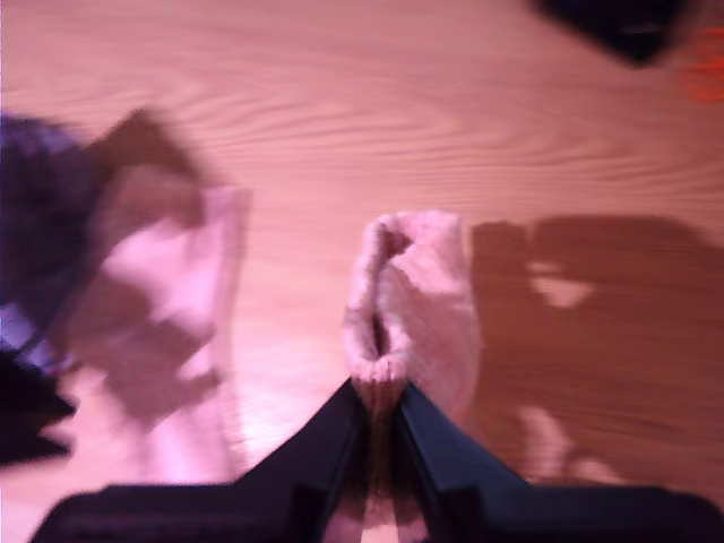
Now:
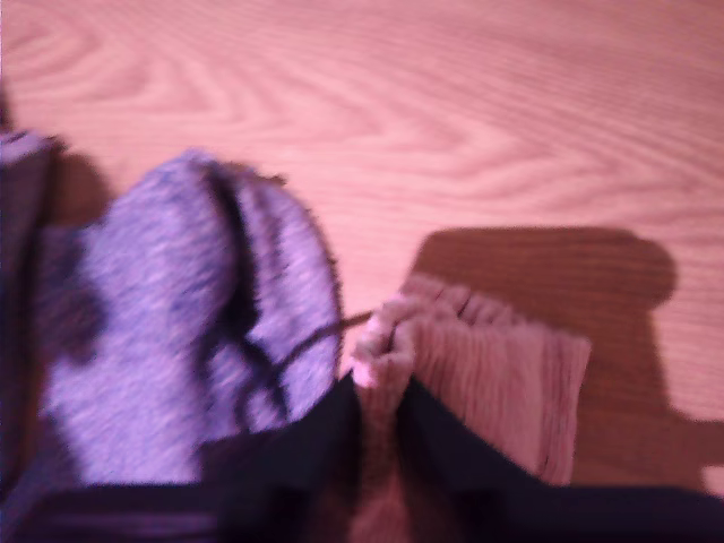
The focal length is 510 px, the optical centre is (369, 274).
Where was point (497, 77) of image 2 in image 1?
[201, 48]
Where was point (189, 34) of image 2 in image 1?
[19, 42]
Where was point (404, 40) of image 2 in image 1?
[145, 31]
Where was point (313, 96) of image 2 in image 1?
[92, 71]
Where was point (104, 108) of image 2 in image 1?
out of view
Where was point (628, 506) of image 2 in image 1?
on the gripper
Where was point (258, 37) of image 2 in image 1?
[59, 39]
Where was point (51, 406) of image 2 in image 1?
out of view
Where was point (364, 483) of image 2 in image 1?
on the gripper
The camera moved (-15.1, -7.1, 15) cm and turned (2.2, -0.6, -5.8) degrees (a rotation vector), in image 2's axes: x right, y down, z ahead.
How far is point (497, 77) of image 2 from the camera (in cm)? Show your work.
Match in image 1: (201, 48)
Lens distortion: small
Corrected for the turn = (201, 48) rotated by (-2.2, 0.6, 5.8) degrees = (232, 57)
Disparity in x = 232 − 497 = -265 px
Pixels from centre = 232 − 369 = -137 px
Depth = (focal length × move right − pixels from centre × move ahead) ÷ disparity = (510 × (-15.1) − (-137) × 15) ÷ (-265) = (-7701 − (-2055)) ÷ (-265) = -5646 ÷ (-265) = 21.3 cm
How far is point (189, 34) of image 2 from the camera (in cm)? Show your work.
Match in image 1: (19, 42)
Lens distortion: small
Corrected for the turn = (19, 42) rotated by (-2.2, 0.6, 5.8) degrees = (56, 34)
Disparity in x = 56 − 189 = -133 px
Pixels from centre = 56 − 369 = -313 px
Depth = (focal length × move right − pixels from centre × move ahead) ÷ disparity = (510 × (-15.1) − (-313) × 15) ÷ (-133) = (-7701 − (-4695)) ÷ (-133) = -3006 ÷ (-133) = 22.6 cm
